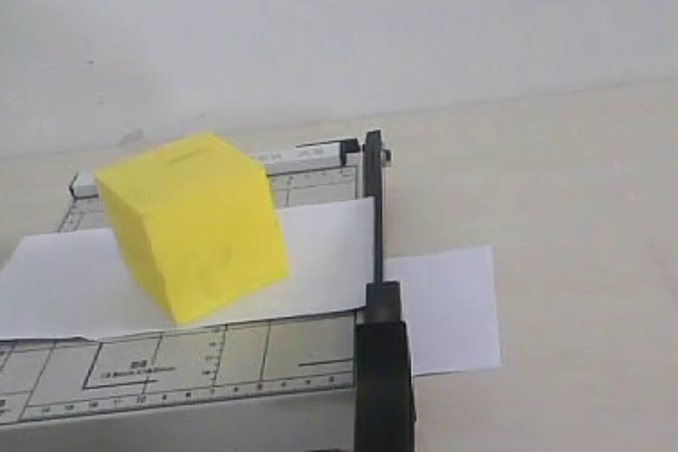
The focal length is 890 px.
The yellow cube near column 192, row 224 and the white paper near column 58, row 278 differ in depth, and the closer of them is the yellow cube.
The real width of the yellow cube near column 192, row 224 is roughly 77 millimetres.
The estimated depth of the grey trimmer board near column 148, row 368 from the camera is 390 millimetres.
